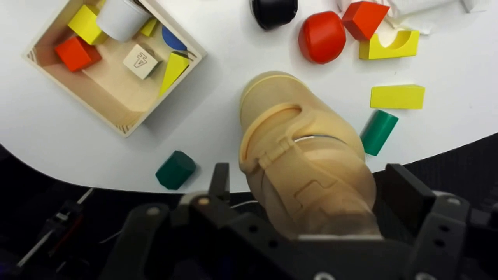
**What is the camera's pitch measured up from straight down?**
22 deg

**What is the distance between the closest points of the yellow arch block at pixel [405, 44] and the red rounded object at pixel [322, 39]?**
1.4 inches

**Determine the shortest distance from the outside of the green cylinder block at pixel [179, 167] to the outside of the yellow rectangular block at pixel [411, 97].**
10.2 inches

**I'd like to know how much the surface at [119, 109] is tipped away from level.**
88 deg

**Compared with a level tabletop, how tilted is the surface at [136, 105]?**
2 deg

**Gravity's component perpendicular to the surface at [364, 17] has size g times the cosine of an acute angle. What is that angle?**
2 deg

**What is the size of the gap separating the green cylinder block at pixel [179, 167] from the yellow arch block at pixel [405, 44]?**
10.2 inches

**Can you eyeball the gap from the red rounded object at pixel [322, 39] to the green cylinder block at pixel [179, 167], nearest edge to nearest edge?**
8.0 inches

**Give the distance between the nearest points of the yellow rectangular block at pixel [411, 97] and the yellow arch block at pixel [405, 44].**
1.7 inches

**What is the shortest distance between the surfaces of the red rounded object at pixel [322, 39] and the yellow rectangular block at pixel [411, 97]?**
3.4 inches

